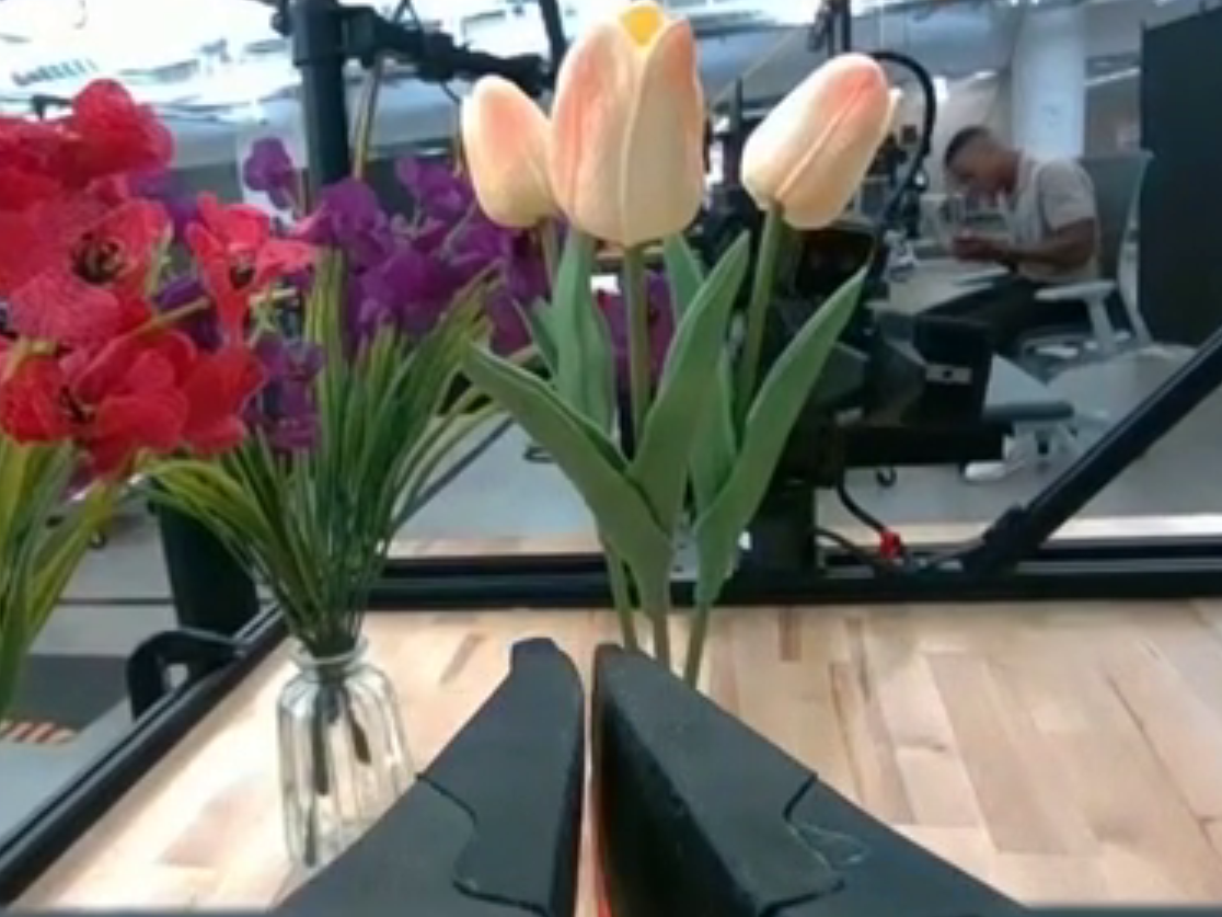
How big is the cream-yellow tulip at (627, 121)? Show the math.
Actual size ≈ 4.5 cm
Edges: (627, 11), (627, 244)
Size in the image = 244 - 11 = 233 px
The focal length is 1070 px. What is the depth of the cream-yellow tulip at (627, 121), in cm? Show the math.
Depth = focal length * actual size / size in the image = 1070 * 4.5 / 233 = 20.7 cm
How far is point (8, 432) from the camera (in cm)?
19.9
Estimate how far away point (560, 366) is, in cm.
31.3
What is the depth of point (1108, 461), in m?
0.693
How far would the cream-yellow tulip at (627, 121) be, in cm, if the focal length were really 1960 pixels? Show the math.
Depth = focal length * actual size / size in the image = 1960 * 4.5 / 233 = 37.9 cm
